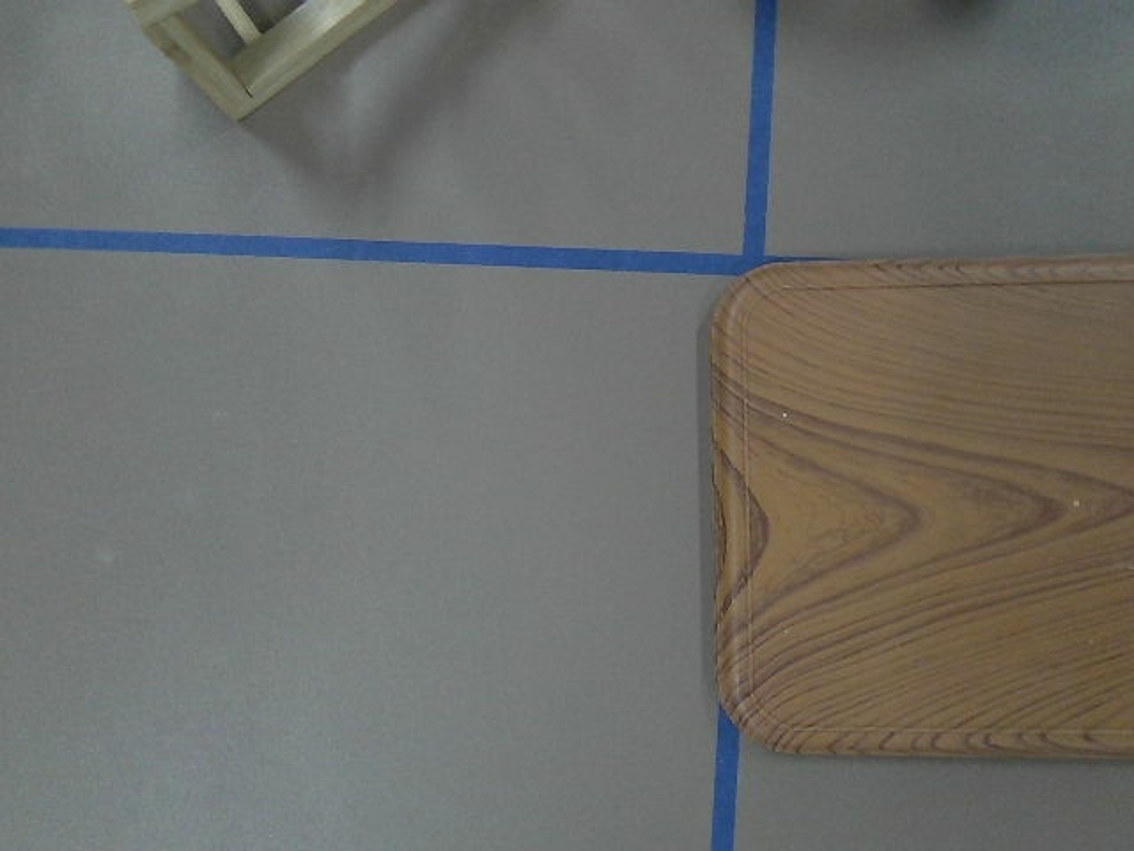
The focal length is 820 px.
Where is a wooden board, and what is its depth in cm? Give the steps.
Pixel: (924, 421)
Edges: (923, 261), (923, 752)
Size in the image = 752 - 261 = 491 px
Physical size: about 21.2 cm
Depth = focal length * physical size / size in the image = 820 * 21.2 / 491 = 35.4 cm
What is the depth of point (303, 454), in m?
0.396
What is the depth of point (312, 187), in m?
0.403
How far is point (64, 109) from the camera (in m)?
0.416
